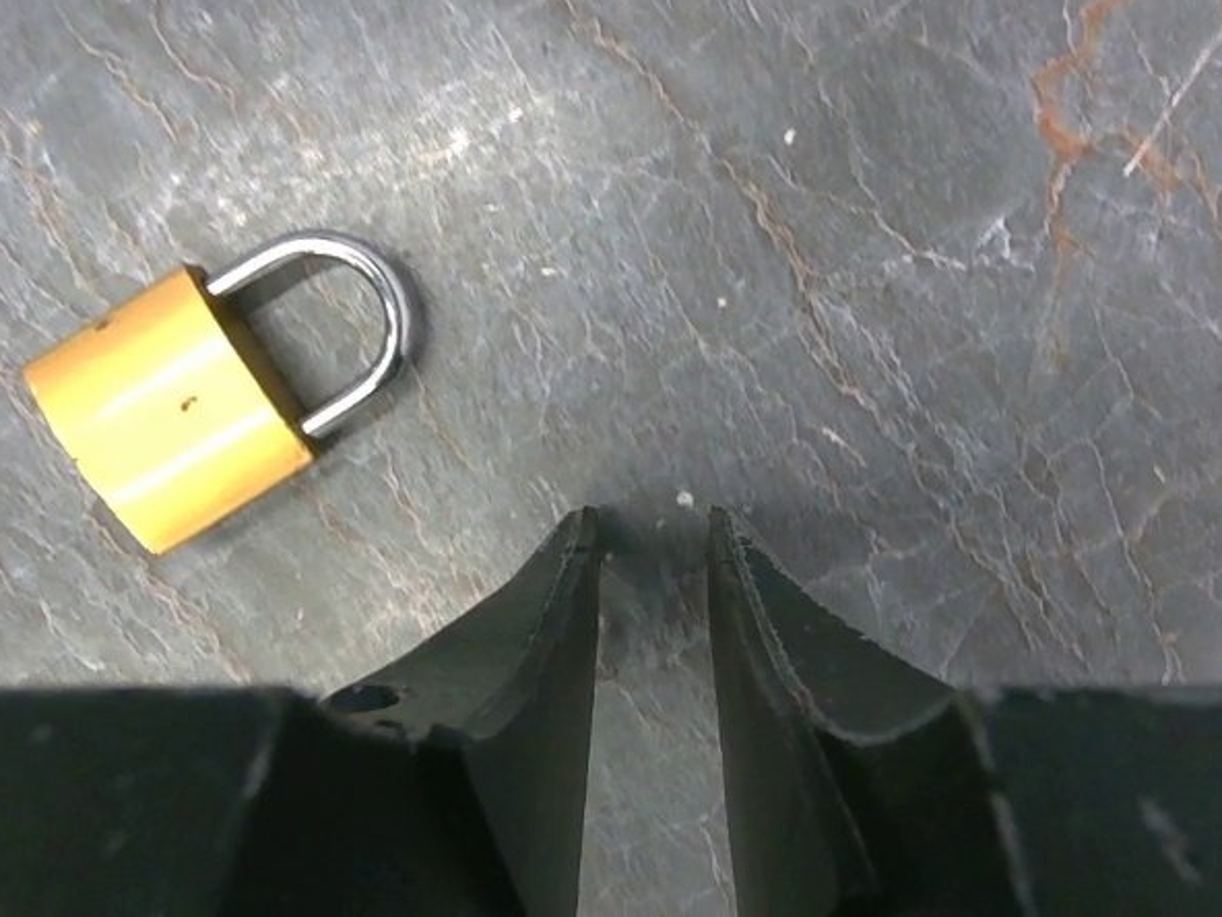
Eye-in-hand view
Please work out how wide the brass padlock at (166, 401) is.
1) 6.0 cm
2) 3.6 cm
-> 2
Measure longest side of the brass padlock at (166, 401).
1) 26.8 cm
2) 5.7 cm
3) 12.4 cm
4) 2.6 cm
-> 2
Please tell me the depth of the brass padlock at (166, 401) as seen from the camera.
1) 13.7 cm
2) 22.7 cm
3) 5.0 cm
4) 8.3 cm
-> 1
